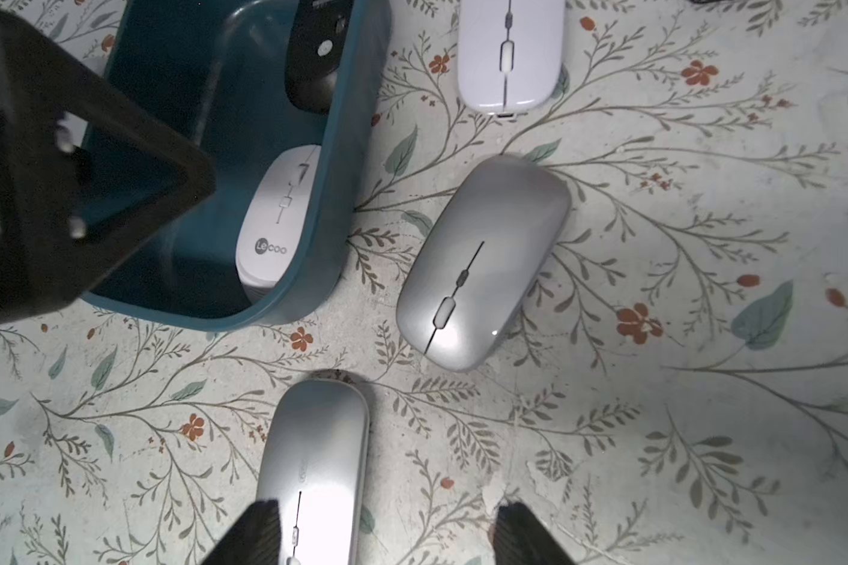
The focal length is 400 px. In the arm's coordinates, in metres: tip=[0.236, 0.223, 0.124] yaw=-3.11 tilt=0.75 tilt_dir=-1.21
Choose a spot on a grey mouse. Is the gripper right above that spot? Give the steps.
Grey mouse: at (486, 248)
Spot straight below the gripper: (464, 459)
Offset right in the image ≈ 0.018 m
Offset up in the image ≈ 0.095 m
Image right, in the arm's axes = (cos(yaw), sin(yaw)) = (cos(-3.11), sin(-3.11)) = (-1.000, -0.032)
Image up, in the arm's axes = (-sin(yaw), cos(yaw)) = (0.032, -1.000)
Move = offset right × image right + offset up × image up = 0.018 × (-1.000, -0.032) + 0.095 × (0.032, -1.000) = (-0.015, -0.096) m
Goal = tip + move = (0.236, 0.223) + (-0.015, -0.096) = (0.221, 0.127) m
Distance to move = √((-0.015)² + (-0.096)²) = 0.097 m
Lined up (within 0.02 m)? 0.097 ≥ 0.02, so no
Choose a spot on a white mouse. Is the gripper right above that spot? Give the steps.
White mouse: at (510, 36)
Spot straight below the gripper: (464, 459)
Offset right in the image ≈ 0.036 m
Offset up in the image ≈ 0.207 m
Image right, in the arm's axes = (cos(yaw), sin(yaw)) = (cos(-3.11), sin(-3.11)) = (-1.000, -0.032)
Image up, in the arm's axes = (-sin(yaw), cos(yaw)) = (0.032, -1.000)
Move = offset right × image right + offset up × image up = 0.036 × (-1.000, -0.032) + 0.207 × (0.032, -1.000) = (-0.029, -0.208) m
Goal = tip + move = (0.236, 0.223) + (-0.029, -0.208) = (0.207, 0.015) m
Distance to move = √((-0.029)² + (-0.208)²) = 0.210 m
Lined up (within 0.02 m)? 0.210 ≥ 0.02, so no
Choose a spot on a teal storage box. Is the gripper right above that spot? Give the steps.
Teal storage box: at (206, 26)
Spot straight below the gripper: (464, 459)
Offset right in the image ≈ -0.176 m
Offset up in the image ≈ 0.276 m
Image right, in the arm's axes = (cos(yaw), sin(yaw)) = (cos(-3.11), sin(-3.11)) = (-1.000, -0.032)
Image up, in the arm's axes = (-sin(yaw), cos(yaw)) = (0.032, -1.000)
Move = offset right × image right + offset up × image up = -0.176 × (-1.000, -0.032) + 0.276 × (0.032, -1.000) = (0.185, -0.270) m
Goal = tip + move = (0.236, 0.223) + (0.185, -0.270) = (0.421, -0.047) m
Distance to move = √(0.185² + (-0.270)²) = 0.327 m
Lined up (within 0.02 m)? 0.327 ≥ 0.02, so no
